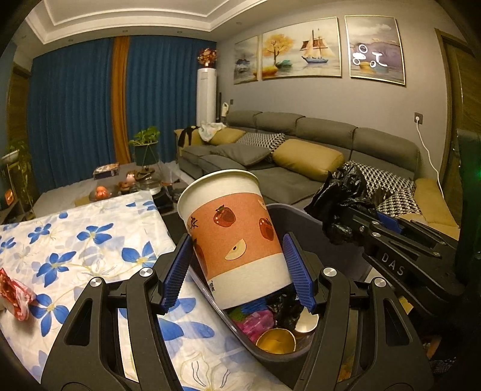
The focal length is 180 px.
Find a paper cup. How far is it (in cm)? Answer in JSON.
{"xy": [231, 234], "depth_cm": 10.0}
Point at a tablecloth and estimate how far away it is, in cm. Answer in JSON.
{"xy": [90, 241], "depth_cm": 28.9}
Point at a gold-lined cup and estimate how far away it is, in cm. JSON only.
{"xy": [275, 340], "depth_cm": 23.0}
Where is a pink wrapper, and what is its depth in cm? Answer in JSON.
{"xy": [255, 321], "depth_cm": 28.6}
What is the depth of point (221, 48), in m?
2.706
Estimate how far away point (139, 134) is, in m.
1.190
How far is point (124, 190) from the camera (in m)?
1.012
